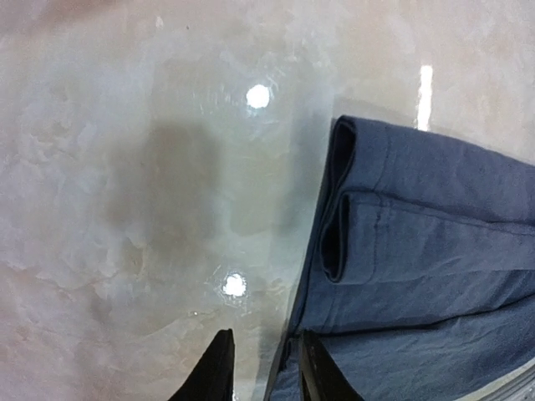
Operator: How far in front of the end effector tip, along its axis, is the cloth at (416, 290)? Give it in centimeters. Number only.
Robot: 6.1
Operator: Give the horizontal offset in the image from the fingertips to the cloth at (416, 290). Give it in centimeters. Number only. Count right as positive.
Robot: 10.0
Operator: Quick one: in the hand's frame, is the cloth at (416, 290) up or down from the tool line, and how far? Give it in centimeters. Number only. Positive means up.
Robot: -3.9
